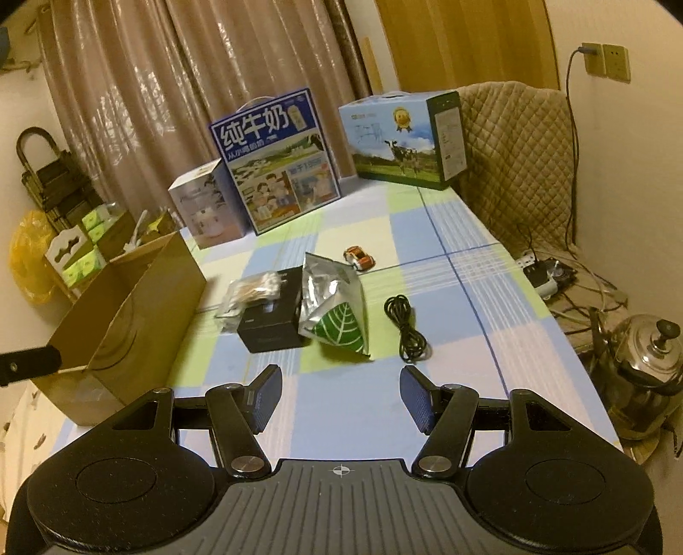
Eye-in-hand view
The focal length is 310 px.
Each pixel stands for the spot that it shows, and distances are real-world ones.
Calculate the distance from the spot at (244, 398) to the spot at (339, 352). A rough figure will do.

Best guess: 30 cm.

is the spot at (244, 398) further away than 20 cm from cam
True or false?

False.

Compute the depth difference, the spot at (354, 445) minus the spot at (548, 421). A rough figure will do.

22 cm more distance.

